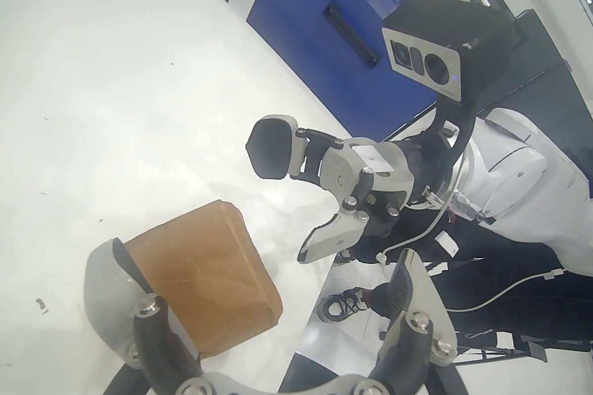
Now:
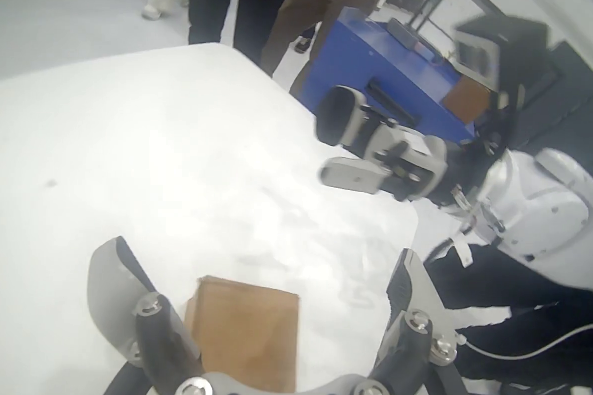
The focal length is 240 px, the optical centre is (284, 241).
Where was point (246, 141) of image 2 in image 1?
[176, 61]
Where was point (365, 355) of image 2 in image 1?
[305, 304]
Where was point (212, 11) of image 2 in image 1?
out of view
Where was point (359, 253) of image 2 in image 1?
[306, 200]
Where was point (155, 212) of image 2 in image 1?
[45, 138]
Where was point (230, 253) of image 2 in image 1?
[148, 192]
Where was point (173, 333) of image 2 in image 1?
on the gripper
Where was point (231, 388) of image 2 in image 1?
on the gripper
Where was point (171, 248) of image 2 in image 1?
[66, 183]
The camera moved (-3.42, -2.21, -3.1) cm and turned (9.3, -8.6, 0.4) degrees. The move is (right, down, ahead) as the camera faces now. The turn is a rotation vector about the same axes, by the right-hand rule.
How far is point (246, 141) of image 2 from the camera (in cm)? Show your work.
In image 1: (176, 61)
Lens distortion: too large to triangulate
Estimated depth ~ 39.6 cm
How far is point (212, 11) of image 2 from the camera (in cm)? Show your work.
In image 1: out of view, so can't triangulate
Estimated depth ~ 89.8 cm
